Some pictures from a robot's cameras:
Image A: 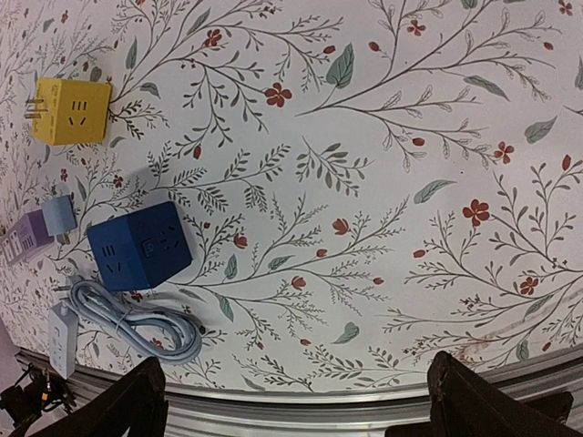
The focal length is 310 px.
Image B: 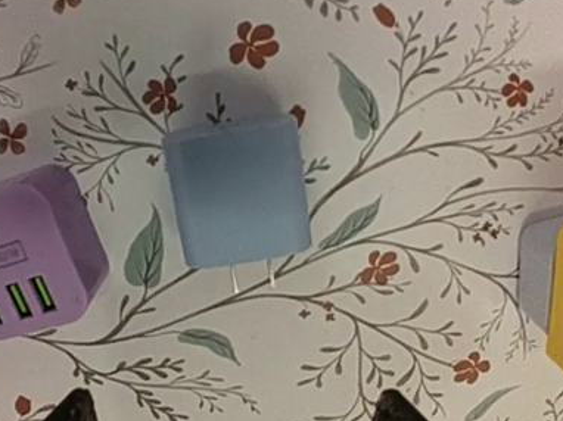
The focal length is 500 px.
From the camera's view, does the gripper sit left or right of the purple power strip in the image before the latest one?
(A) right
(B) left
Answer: (A)
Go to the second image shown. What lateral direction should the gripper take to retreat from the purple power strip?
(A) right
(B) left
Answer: (A)
